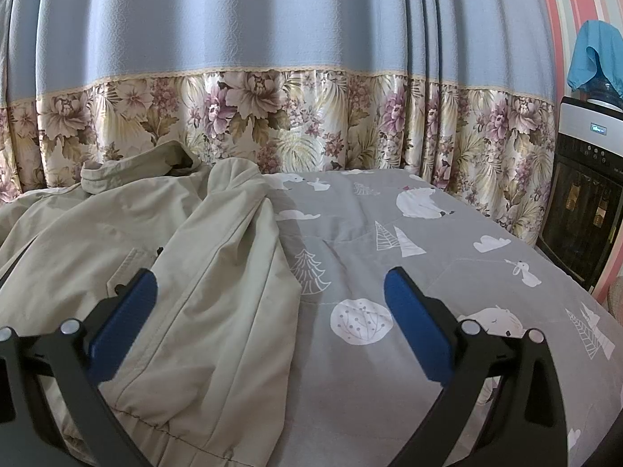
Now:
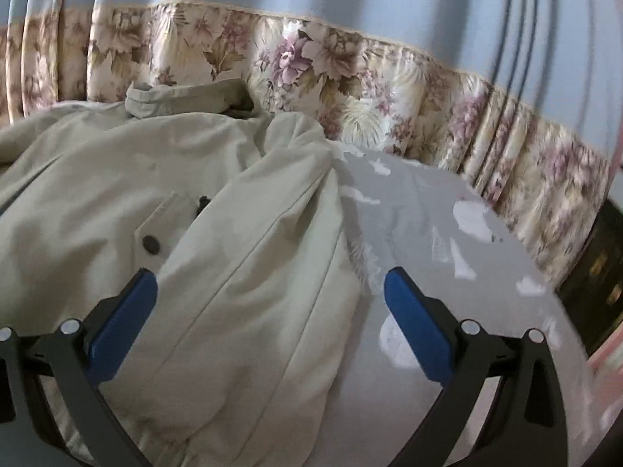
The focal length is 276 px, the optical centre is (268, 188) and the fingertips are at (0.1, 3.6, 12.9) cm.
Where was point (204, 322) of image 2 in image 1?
[170, 338]
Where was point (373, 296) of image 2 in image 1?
[320, 293]
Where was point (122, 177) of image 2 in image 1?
[90, 244]
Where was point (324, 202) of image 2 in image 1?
[260, 228]
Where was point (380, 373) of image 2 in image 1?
[336, 352]
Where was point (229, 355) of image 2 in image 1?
[195, 360]
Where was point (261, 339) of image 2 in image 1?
[220, 344]
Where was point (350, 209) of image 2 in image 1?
[291, 229]
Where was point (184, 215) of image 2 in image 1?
[146, 265]
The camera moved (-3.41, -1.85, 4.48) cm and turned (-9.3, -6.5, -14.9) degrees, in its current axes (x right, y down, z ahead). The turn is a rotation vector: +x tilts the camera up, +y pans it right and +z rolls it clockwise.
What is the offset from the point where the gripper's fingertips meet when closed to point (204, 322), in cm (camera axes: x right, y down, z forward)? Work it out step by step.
In image 1: (170, 338)
Lens distortion: too large to triangulate
Depth by eye ≈ 14.5 cm
Right of the camera ≈ -3.8 cm
Down from the camera ≈ 7.8 cm
Offset = (right, down, depth) - fingertips = (-3.8, 7.8, 14.5) - (0.1, 3.6, 12.9) = (-3.9, 4.2, 1.6) cm
Between the fingers? no
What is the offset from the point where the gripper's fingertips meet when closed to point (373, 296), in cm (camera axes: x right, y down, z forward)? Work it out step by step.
In image 1: (320, 293)
Lens distortion: too large to triangulate
Depth by eye ≈ 20.9 cm
Right of the camera ≈ 8.9 cm
Down from the camera ≈ 9.1 cm
Offset = (right, down, depth) - fingertips = (8.9, 9.1, 20.9) - (0.1, 3.6, 12.9) = (8.8, 5.5, 8.0) cm
Between the fingers? no
